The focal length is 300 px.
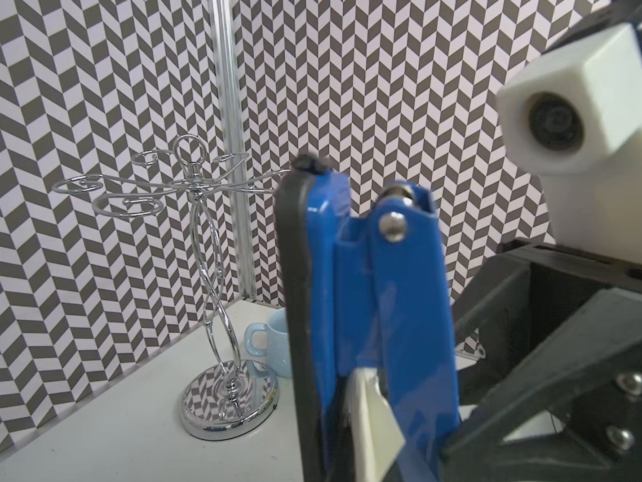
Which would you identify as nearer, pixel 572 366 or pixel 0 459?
pixel 572 366

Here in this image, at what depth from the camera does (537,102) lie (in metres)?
0.090

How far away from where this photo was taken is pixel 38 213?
1.481 feet

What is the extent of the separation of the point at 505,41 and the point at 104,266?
73.8 centimetres

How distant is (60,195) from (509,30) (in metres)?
0.714

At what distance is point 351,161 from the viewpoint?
0.649 meters

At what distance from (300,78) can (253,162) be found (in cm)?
21.5

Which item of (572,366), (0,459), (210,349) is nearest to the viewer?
(572,366)

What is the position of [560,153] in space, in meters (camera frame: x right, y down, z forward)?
(0.074, -0.025, 0.088)

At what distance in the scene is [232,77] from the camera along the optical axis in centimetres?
71.7

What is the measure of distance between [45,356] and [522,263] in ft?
2.017

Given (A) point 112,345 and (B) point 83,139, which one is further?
(A) point 112,345

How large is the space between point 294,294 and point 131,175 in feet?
1.922

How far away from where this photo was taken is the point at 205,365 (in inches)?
22.46

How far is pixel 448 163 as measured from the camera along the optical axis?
56.5 centimetres

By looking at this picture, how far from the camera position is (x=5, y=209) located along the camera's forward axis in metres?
0.422

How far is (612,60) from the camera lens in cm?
7.4

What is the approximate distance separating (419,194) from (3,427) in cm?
62.4

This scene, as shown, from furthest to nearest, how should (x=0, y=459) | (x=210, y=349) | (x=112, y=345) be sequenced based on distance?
(x=210, y=349) > (x=112, y=345) > (x=0, y=459)

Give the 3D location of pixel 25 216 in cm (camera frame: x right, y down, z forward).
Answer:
(-38.5, -2.7, 44.0)

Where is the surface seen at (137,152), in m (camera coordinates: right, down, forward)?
(-0.311, -0.138, 0.561)

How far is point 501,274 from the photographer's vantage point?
12.5 centimetres

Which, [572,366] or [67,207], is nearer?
[572,366]
